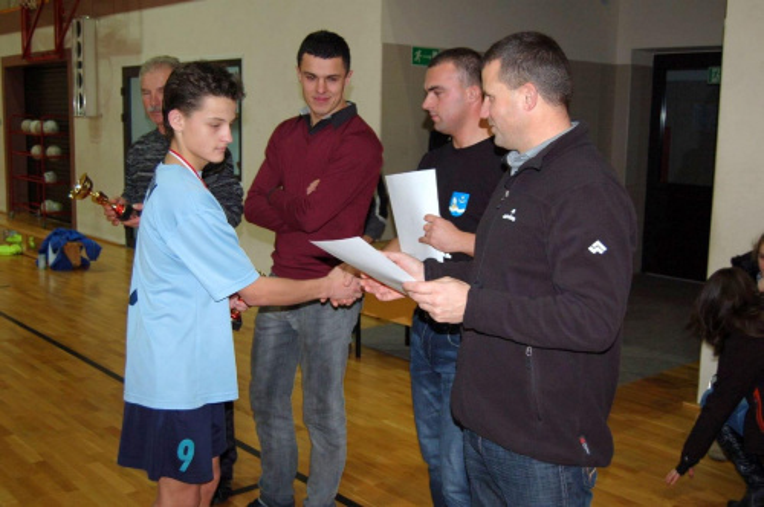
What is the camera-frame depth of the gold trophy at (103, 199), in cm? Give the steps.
Edge pixels: (81, 175), (138, 215)
Real size across the line of sight: about 28.0 cm
Size in the image = sqrt((138 - 81)^2 + (215 - 175)^2) = 70 px
Focal length: about 770 px
Depth = focal length * real size / size in the image = 770 * 28.0 / 70 = 308.0 cm
